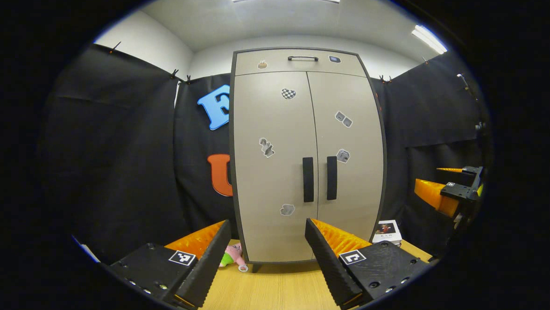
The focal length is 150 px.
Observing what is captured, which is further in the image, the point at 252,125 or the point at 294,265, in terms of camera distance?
the point at 294,265

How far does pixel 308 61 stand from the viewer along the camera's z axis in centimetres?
43.7

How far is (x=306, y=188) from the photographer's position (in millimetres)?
426

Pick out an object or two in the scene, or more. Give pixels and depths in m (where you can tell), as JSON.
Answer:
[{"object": "beige double-door shoe cabinet", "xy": [272, 127], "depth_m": 0.436}, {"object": "black handle", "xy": [302, 58], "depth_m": 0.438}, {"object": "table", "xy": [277, 291]}]

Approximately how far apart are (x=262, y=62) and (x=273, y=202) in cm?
54.4

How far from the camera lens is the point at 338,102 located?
439mm

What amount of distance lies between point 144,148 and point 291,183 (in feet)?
2.622

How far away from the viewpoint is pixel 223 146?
0.913m

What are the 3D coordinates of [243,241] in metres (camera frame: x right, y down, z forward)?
(-0.115, 0.356, 0.455)

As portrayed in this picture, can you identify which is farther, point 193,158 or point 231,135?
point 193,158

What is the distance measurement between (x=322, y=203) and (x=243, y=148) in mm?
314

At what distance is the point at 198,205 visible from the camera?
2.827 ft

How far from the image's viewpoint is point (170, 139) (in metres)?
0.785

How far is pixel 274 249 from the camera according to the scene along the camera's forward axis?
0.451 meters

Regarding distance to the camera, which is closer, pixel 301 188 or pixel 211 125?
pixel 301 188

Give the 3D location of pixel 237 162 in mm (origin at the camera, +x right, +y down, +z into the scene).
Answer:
(-110, 27, 433)

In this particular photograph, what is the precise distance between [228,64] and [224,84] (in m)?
0.561

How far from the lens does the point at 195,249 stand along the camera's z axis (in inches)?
3.01
